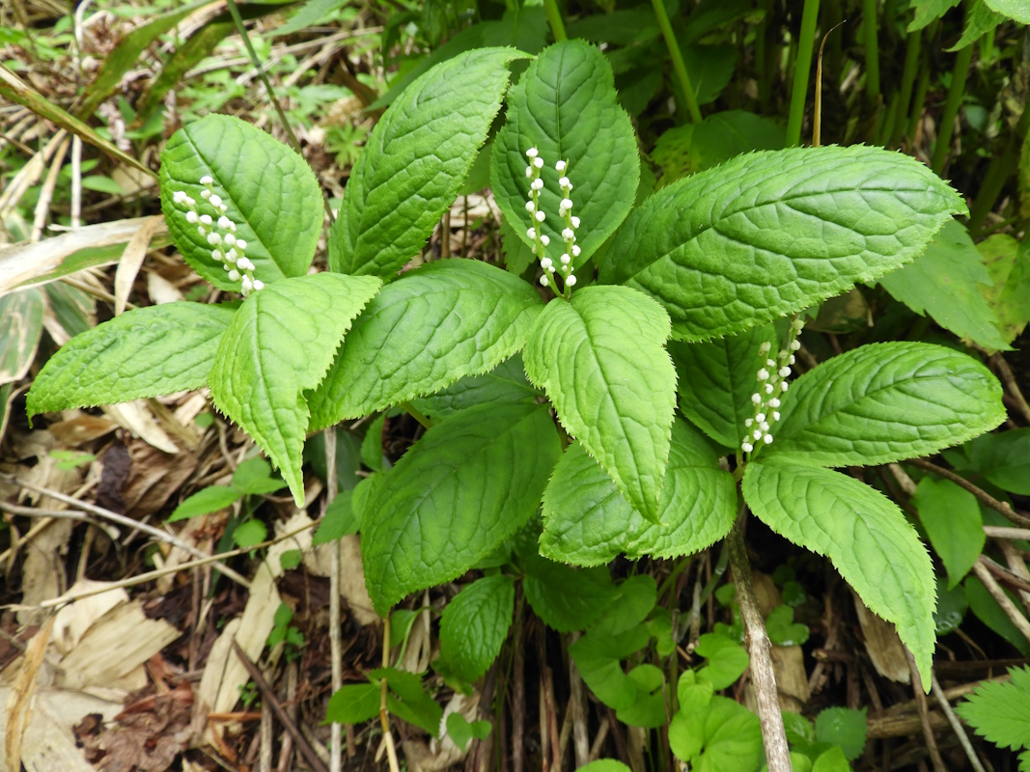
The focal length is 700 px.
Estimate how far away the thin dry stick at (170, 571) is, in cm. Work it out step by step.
Edge pixels: (0, 609), (316, 523)
Real size ≈ 20.6 cm
Size in the image = sqrt((316 - 0)^2 + (609 - 523)^2) = 327 px
Depth = focal length * real size / size in the image = 700 * 20.6 / 327 = 44.1 cm
